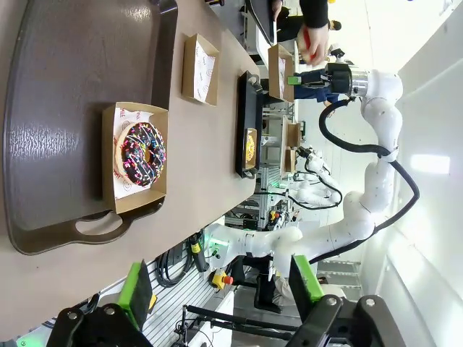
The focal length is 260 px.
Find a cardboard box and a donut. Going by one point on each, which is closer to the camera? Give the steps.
Cardboard box: pixel (156, 191), depth ≈ 42.1 cm
Donut: pixel (140, 150), depth ≈ 34.3 cm
Depths: 34.3 < 42.1
Closer: donut
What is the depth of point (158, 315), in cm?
73.8
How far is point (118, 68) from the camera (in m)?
0.327
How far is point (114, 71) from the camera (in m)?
0.323
